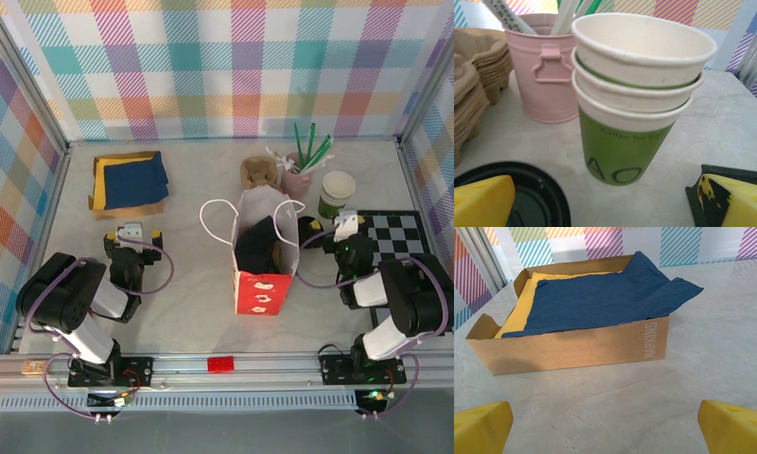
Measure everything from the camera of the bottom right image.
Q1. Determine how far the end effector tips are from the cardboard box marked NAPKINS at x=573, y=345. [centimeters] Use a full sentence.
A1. Measured at the fingertips, my distance to the cardboard box marked NAPKINS at x=573, y=345 is 10.6 cm.

